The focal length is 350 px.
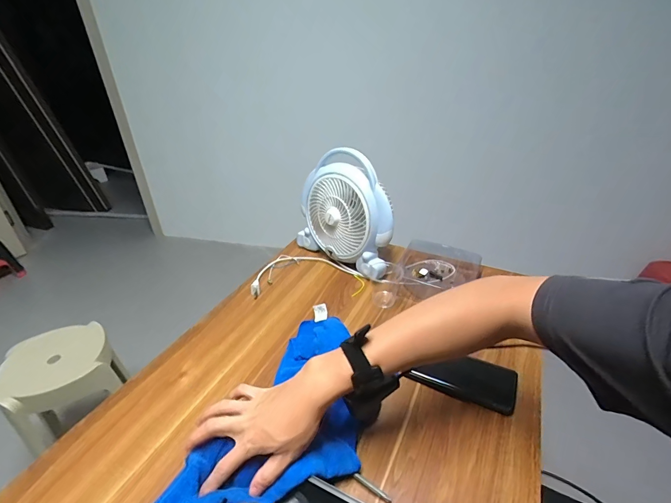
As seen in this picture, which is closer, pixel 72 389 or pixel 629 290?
pixel 629 290

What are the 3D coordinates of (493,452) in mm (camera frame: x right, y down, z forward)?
(209, 267, 467)

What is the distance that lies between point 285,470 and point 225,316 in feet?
1.198

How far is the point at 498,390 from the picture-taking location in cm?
52.8

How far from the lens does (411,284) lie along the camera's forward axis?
29.10 inches

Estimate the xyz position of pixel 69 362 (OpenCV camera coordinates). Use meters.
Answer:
(-0.740, 0.309, 0.981)

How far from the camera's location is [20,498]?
434mm

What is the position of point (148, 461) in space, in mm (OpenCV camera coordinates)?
(-246, 276, 462)

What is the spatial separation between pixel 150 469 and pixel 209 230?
205.6 centimetres

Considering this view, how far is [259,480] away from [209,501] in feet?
0.176

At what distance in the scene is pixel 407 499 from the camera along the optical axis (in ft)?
1.362

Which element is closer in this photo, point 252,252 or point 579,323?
point 579,323

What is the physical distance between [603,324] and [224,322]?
0.591 meters

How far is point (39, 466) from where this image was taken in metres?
0.466

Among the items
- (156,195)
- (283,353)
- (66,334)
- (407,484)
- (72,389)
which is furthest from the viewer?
(156,195)

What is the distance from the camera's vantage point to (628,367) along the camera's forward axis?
0.964ft

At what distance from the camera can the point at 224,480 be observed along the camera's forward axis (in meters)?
0.387

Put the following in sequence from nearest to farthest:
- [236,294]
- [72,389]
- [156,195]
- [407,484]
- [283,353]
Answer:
[407,484] < [283,353] < [236,294] < [72,389] < [156,195]

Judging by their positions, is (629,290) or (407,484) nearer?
(629,290)

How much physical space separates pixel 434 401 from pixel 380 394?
0.520ft

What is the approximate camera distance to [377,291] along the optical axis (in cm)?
74.0

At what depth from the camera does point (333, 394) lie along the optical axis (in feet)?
1.267

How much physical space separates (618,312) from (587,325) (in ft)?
0.088
